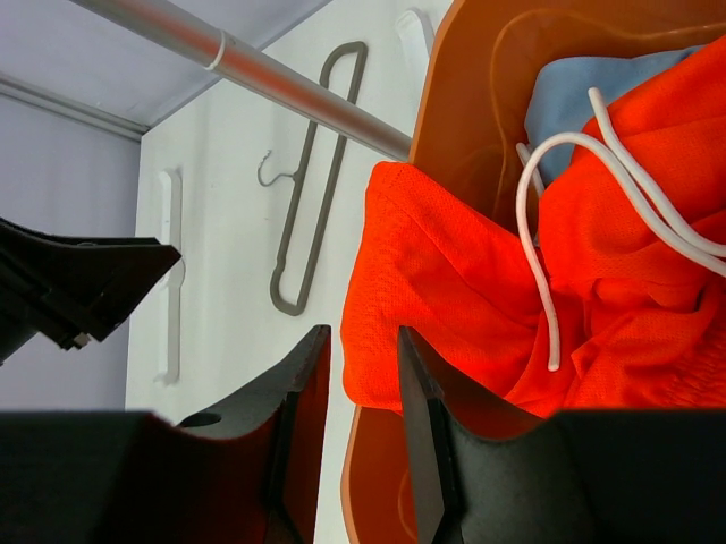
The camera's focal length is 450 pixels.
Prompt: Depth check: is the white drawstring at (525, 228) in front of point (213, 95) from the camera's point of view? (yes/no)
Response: Yes.

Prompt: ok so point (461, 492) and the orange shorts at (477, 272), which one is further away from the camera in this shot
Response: The orange shorts at (477, 272) sits farther back.

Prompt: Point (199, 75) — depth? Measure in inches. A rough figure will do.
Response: 30 in, roughly.

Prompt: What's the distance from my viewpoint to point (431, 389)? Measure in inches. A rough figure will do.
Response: It's roughly 4 in from the lens.

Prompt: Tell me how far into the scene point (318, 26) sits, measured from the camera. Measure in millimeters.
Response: Its depth is about 599 mm.

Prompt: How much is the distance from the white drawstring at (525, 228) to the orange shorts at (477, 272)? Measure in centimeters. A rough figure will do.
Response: Looks like 4 cm.

